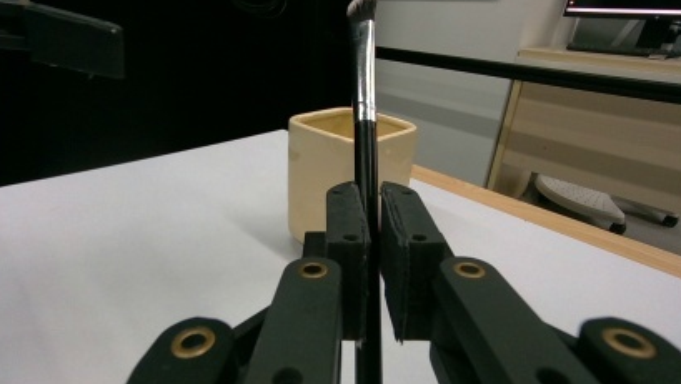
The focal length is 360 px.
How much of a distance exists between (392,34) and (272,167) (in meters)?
1.283

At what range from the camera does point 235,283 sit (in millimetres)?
268

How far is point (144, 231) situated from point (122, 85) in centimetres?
94.9

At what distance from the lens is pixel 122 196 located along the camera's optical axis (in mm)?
375

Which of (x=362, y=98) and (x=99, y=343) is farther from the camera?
(x=99, y=343)

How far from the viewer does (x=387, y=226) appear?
8.5 centimetres

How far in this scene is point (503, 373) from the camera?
0.152 ft

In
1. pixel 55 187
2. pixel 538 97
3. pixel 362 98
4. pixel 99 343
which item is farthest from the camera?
pixel 538 97

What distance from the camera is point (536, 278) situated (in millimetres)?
298

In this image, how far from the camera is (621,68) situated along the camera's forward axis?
106.7 centimetres

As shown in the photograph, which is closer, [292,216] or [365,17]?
[365,17]

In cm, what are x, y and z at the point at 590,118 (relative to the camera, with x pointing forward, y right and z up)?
(119.7, 82.8, 24.3)

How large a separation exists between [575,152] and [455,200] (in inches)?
43.09

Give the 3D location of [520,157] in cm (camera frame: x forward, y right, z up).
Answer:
(139.4, 69.3, 13.5)

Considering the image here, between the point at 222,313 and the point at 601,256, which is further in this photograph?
the point at 601,256

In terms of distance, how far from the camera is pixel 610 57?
1.140 m

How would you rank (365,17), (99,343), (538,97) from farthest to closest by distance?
(538,97), (99,343), (365,17)

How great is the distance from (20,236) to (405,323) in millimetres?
360

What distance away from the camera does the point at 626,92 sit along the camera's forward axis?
872mm

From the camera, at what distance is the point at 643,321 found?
0.260 metres

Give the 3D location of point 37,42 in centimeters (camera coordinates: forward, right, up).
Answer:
(16.3, -13.8, 6.8)

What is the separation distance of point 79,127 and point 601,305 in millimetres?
1228

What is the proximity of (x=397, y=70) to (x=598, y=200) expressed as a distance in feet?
3.610
